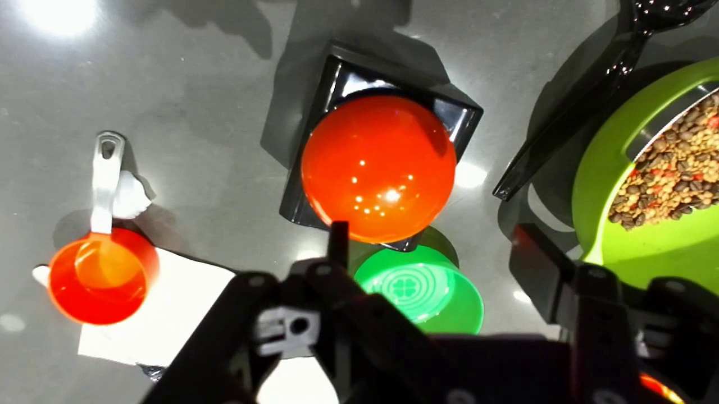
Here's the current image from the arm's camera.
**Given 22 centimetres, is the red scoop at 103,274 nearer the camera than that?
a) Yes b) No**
b

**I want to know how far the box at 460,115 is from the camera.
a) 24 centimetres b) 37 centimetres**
a

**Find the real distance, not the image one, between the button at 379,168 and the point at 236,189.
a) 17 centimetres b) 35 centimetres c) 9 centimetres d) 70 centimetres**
a

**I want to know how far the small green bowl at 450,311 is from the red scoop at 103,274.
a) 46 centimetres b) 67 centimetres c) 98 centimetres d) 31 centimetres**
d

